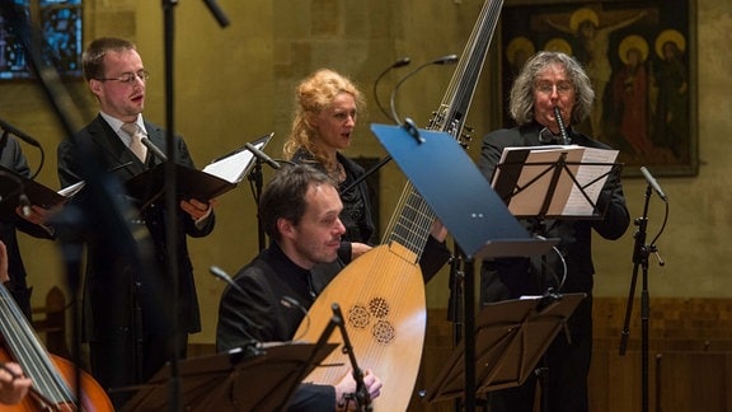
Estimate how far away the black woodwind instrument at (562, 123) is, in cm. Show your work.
Edge pixels: (556, 106), (566, 144)
True size across the line of sight: about 18.2 cm
Size in pixels = sqrt((566 - 556)^2 + (144 - 106)^2) = 39 px
Focal length: about 2380 px
Depth = focal length * true size / size in pixels = 2380 * 18.2 / 39 = 1110.7 cm
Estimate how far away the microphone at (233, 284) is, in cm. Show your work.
Edge pixels: (216, 266), (260, 329)
True size across the line of sight: about 19.7 cm
Size in pixels = sqrt((260 - 216)^2 + (329 - 266)^2) = 77 px
Depth = focal length * true size / size in pixels = 2380 * 19.7 / 77 = 608.9 cm
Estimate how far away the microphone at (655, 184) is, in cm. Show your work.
Edge pixels: (640, 167), (667, 200)
True size across the line of sight: about 20.8 cm
Size in pixels = sqrt((667 - 640)^2 + (200 - 167)^2) = 43 px
Depth = focal length * true size / size in pixels = 2380 * 20.8 / 43 = 1151.3 cm
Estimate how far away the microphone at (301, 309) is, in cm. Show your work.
Edge pixels: (284, 295), (301, 339)
True size across the line of sight: about 13.0 cm
Size in pixels = sqrt((301 - 284)^2 + (339 - 295)^2) = 47 px
Depth = focal length * true size / size in pixels = 2380 * 13.0 / 47 = 658.3 cm
